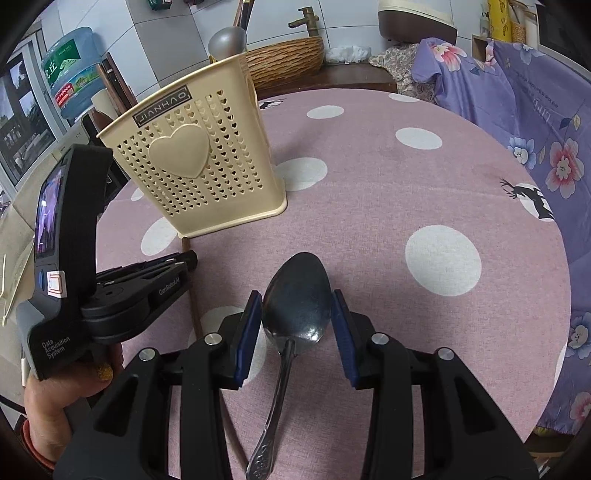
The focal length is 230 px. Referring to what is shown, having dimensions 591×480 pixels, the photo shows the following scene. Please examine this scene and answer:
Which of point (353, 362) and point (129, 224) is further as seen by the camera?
point (129, 224)

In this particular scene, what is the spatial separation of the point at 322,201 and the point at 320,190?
0.054ft

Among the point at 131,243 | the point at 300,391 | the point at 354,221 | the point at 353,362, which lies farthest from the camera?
the point at 131,243

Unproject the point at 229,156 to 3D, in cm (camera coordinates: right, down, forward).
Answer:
(-5.4, -6.7, 17.1)

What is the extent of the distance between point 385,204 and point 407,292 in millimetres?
91

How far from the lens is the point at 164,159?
0.521 ft

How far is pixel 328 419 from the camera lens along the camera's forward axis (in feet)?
0.350

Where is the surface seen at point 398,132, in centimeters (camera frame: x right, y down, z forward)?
(15.1, -15.6, 28.4)

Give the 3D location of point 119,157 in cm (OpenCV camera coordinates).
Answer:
(-15.5, -7.2, 14.5)

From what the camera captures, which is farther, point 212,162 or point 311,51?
point 311,51

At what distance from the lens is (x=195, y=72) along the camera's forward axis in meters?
0.110

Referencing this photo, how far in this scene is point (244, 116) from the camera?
146mm

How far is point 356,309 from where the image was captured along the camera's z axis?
15.0 cm

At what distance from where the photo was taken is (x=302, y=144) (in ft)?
1.012

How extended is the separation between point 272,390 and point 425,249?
0.516 ft

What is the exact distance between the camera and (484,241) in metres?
0.151

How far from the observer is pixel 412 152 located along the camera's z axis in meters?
0.247

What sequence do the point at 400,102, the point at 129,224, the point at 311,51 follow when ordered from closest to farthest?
the point at 129,224, the point at 400,102, the point at 311,51

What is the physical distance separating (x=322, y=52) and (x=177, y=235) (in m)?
0.735

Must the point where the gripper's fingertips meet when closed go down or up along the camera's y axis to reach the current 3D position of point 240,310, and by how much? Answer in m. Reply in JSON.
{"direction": "down", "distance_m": 0.020}

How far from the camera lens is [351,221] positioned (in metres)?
0.201

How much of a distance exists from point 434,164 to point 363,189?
0.104m

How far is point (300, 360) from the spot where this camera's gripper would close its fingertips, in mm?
46

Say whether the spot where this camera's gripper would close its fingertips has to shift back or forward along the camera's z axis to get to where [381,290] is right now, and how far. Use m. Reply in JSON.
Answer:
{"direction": "forward", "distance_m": 0.025}

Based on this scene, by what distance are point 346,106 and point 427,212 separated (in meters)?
0.297

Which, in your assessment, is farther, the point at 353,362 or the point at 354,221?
the point at 354,221

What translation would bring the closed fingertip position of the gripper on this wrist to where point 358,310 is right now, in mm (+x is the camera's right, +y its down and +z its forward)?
(42, 14, 20)
